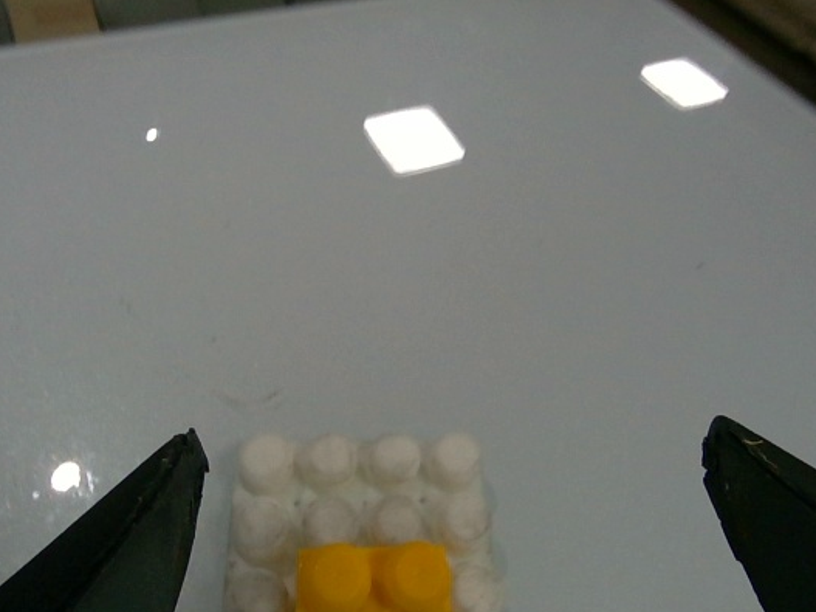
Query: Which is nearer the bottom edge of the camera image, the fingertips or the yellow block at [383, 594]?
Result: The yellow block at [383, 594]
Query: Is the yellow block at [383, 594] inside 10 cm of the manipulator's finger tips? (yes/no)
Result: No
